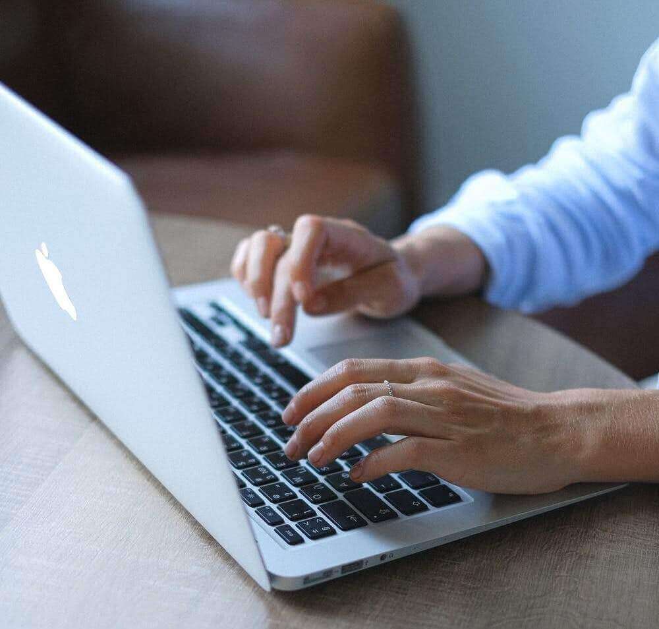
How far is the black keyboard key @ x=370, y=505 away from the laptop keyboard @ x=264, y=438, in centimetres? 8.5cm
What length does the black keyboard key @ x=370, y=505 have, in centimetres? 2.5cm
